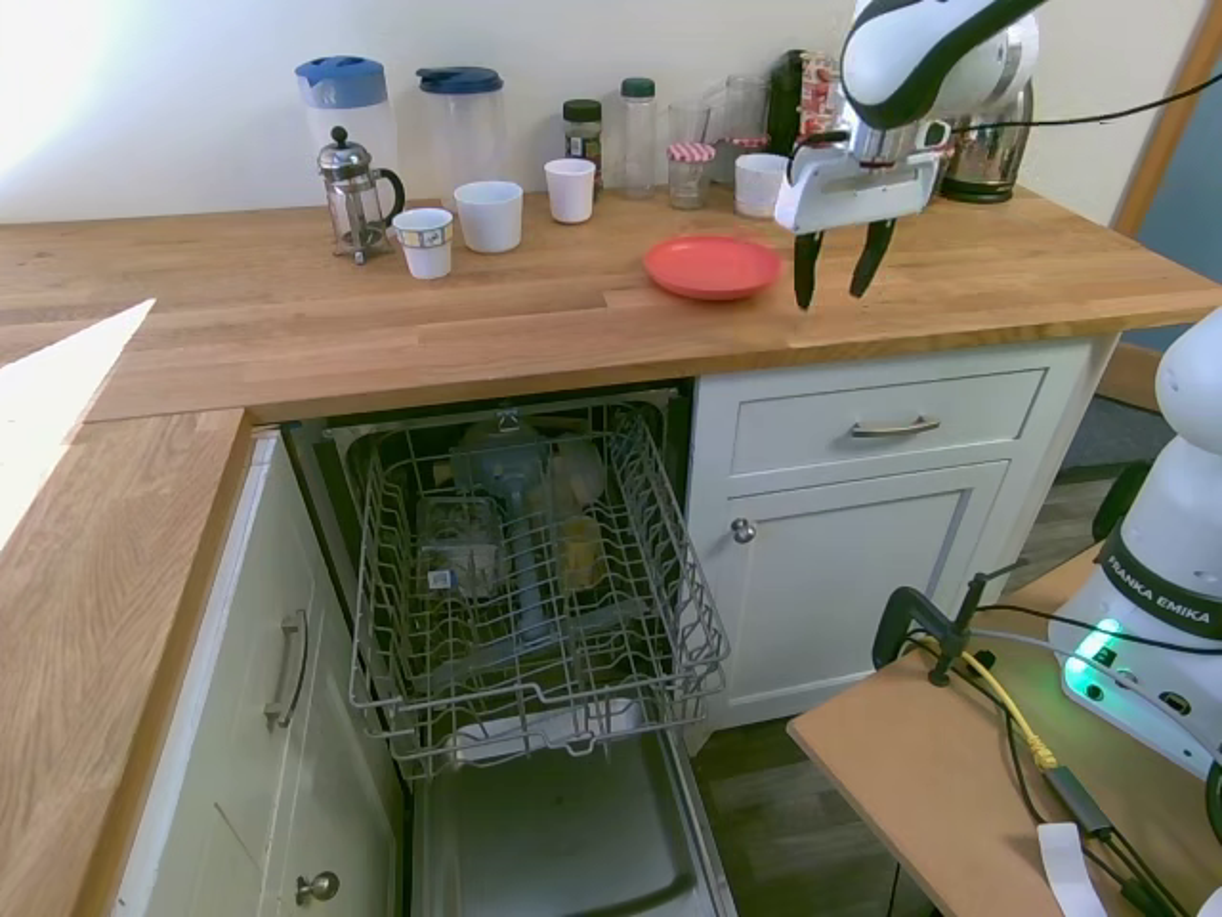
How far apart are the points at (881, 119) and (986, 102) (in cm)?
10.5
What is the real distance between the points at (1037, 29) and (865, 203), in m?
0.210
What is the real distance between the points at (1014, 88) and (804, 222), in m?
0.209
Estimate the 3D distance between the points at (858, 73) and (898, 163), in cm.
20.1
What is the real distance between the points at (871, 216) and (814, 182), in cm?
10.6
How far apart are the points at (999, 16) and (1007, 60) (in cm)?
10.6
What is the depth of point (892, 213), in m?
0.817
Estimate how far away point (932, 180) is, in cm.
81.2
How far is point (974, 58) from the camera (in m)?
0.589
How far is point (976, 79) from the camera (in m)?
0.602
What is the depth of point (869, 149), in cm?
73.1
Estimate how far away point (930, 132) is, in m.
0.754
